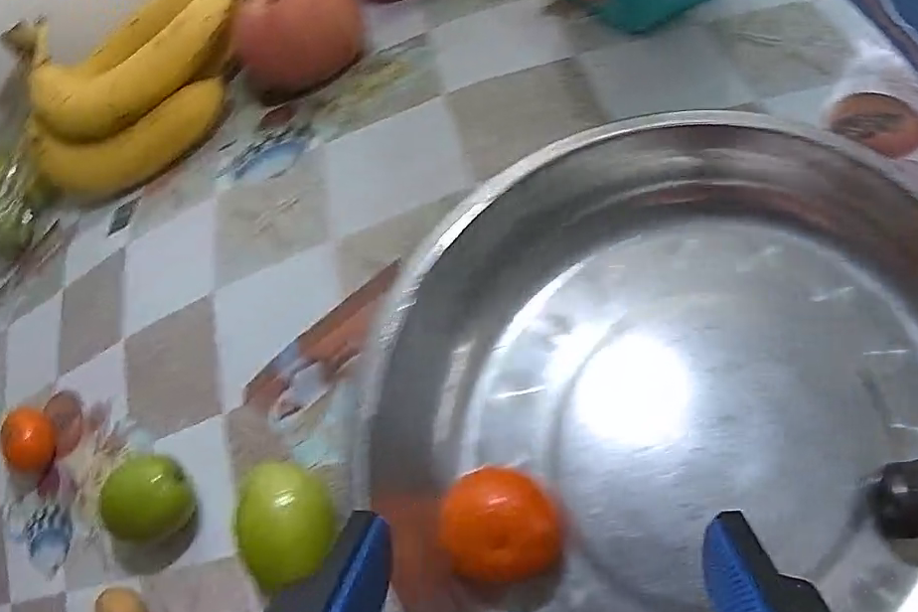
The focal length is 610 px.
To fit around the orange tangerine, the fingers should spread 1.6 in.
The 3D distance between the round steel basin at (745, 156) and the small dark plum at (903, 501) comes to 5.3 in.
Relative to the camera, the orange tangerine sits at a depth of 6.9 in.
The small dark plum has a depth from the camera of 6.5 in.
